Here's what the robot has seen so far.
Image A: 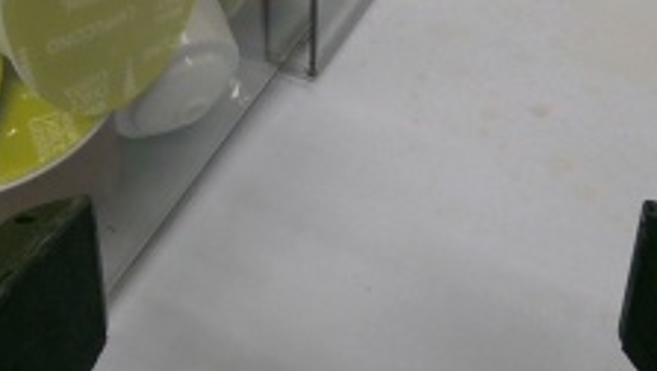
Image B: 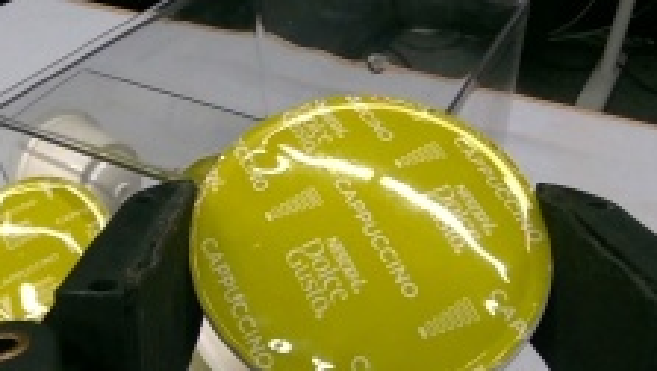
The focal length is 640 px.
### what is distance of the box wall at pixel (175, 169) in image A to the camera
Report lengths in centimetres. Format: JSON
{"result_cm": 16.8}

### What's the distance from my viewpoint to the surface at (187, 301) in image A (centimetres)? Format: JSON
{"result_cm": 15.4}

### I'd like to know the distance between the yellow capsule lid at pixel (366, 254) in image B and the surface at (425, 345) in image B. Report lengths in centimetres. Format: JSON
{"result_cm": 1.3}

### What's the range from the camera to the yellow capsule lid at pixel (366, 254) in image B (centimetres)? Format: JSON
{"result_cm": 8.1}

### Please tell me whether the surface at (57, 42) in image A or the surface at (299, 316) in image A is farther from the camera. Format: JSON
{"result": "surface at (299, 316) in image A"}

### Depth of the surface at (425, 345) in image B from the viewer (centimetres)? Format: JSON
{"result_cm": 7.5}

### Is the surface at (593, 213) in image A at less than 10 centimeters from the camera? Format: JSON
{"result": false}

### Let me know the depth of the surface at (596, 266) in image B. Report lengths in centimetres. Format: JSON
{"result_cm": 7.7}

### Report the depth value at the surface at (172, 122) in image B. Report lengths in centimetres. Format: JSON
{"result_cm": 23.2}

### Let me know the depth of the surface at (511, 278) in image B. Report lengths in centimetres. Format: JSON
{"result_cm": 8.0}

